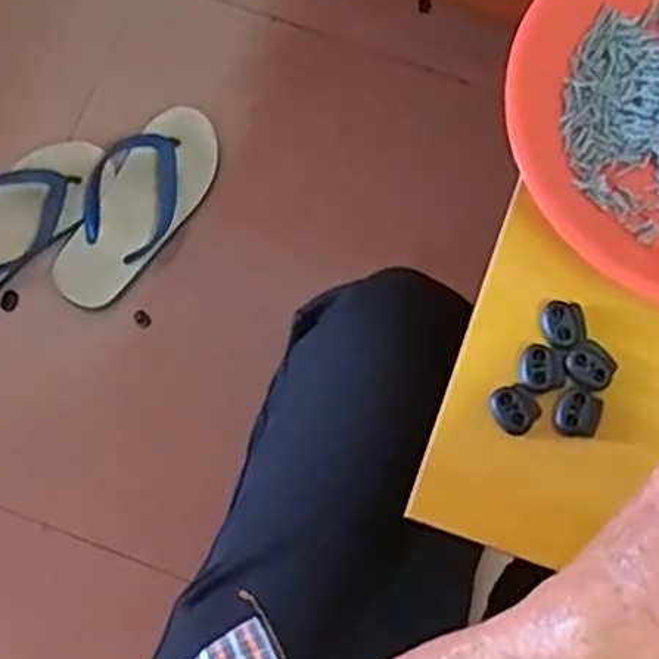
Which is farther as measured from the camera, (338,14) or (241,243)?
(338,14)

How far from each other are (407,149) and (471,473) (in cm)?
57.6

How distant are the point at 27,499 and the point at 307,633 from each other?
539mm

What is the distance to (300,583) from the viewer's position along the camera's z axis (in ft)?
1.428

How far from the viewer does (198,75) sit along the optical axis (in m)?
0.998

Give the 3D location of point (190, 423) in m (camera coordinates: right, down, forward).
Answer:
(-0.140, 0.096, 0.908)

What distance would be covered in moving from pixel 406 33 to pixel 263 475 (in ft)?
2.134

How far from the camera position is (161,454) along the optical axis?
90.2 cm

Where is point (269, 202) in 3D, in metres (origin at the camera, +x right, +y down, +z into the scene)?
(-0.062, -0.130, 0.924)

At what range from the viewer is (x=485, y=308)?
40.4 centimetres

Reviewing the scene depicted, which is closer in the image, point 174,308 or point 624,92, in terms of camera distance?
point 624,92

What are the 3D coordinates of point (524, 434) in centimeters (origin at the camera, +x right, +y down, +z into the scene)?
(8.5, 4.6, 38.8)

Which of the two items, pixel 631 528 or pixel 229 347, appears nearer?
pixel 631 528

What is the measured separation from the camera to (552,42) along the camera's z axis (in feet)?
1.384

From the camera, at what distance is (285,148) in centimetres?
92.8

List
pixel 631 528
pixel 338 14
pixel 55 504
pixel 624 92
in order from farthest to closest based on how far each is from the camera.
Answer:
pixel 338 14 → pixel 55 504 → pixel 624 92 → pixel 631 528

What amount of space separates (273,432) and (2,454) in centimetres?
50.6

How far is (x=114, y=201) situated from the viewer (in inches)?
36.28

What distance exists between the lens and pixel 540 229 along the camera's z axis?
0.409 meters

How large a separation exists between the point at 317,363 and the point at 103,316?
489mm

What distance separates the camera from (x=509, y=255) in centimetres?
40.9

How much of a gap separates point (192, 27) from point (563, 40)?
0.690 meters

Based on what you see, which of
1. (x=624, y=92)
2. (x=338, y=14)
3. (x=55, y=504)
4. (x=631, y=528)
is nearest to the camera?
(x=631, y=528)
